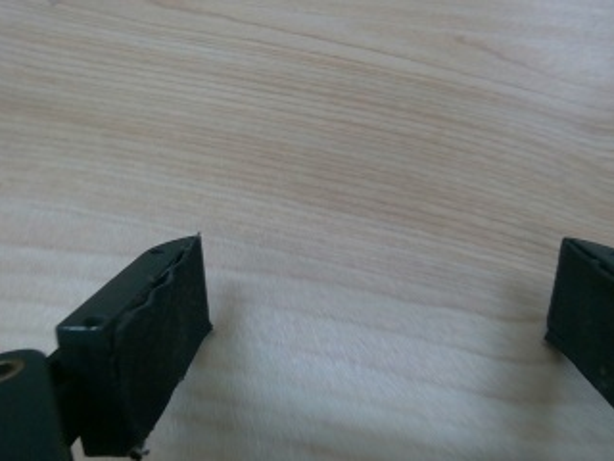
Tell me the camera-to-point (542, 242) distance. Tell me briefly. Seen from the camera, point (542, 242) lies at a depth of 109 mm.
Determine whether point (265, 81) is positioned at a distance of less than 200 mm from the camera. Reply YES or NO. YES
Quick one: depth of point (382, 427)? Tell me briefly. Seen from the camera, point (382, 427) lies at a depth of 92 mm.
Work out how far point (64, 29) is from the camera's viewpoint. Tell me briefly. The estimated depth of point (64, 29) from the camera is 159 mm.
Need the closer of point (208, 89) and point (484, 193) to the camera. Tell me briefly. The nearer to the camera, of point (208, 89) and point (484, 193), is point (484, 193).
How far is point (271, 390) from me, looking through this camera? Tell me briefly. From the viewpoint of this photo, point (271, 390) is 97 mm away.
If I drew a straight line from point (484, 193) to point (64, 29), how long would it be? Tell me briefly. distance from point (484, 193) to point (64, 29) is roughly 159 mm
